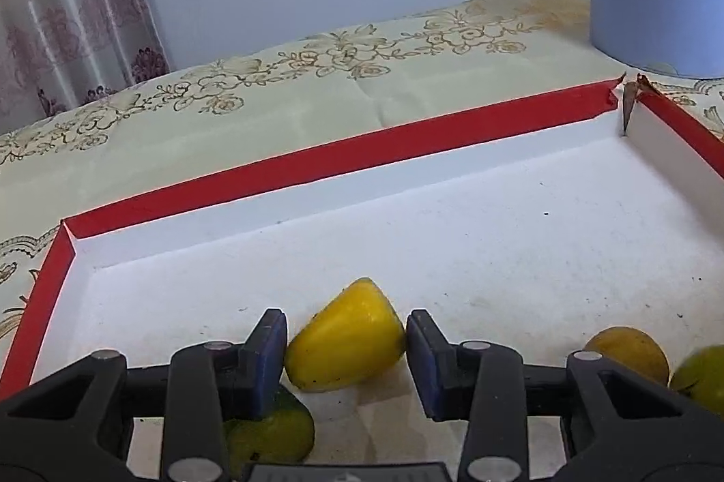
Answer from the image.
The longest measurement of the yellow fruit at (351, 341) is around 36 mm.
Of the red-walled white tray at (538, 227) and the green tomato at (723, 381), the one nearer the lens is the green tomato.
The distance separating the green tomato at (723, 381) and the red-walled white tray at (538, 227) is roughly 120 mm.
